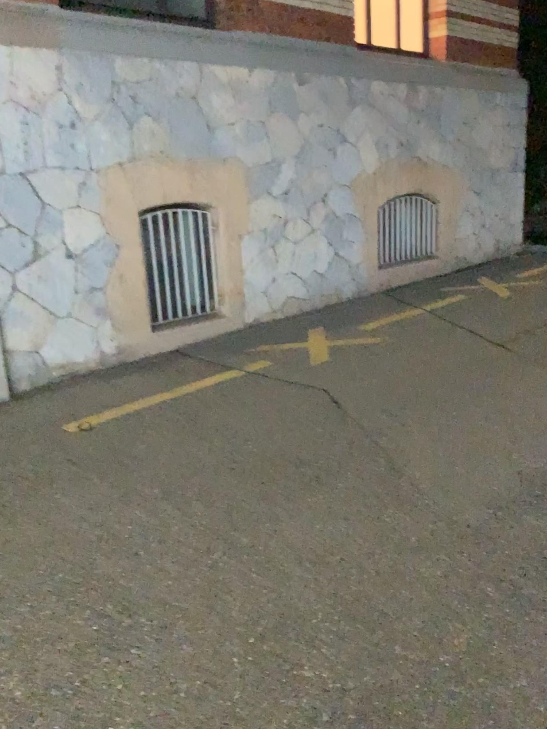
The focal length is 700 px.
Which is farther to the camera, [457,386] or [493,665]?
[457,386]

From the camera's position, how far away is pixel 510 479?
340 centimetres

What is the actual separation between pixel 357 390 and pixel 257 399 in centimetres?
68

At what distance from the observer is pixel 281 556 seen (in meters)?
2.87

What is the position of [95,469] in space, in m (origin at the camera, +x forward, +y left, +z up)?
(3.85, 0.97, -0.58)

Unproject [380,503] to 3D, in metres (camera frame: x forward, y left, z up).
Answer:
(3.27, -0.50, -0.64)

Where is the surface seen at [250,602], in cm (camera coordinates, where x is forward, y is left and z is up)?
(258, 8, -88)

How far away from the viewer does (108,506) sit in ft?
11.2

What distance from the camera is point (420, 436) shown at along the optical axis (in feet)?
13.1

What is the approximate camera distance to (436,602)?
8.23 feet

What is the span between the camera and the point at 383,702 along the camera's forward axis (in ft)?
6.77

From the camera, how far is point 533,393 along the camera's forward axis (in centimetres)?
447

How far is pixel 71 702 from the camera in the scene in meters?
2.15

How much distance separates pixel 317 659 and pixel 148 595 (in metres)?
0.74

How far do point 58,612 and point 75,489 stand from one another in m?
1.08

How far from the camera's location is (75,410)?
4964mm

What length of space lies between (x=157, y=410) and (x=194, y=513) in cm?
157

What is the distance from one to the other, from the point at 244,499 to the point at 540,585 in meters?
1.39

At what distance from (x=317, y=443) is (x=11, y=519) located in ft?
5.40
